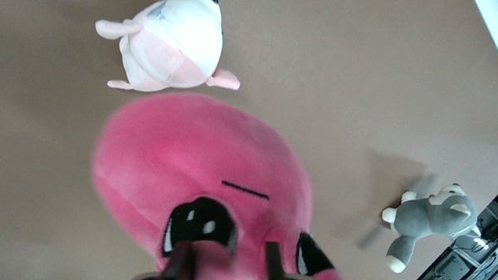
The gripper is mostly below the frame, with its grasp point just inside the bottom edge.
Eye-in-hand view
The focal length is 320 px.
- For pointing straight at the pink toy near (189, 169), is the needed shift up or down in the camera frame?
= up
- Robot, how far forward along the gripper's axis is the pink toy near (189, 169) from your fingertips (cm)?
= 4
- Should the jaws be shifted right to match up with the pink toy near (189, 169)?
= no
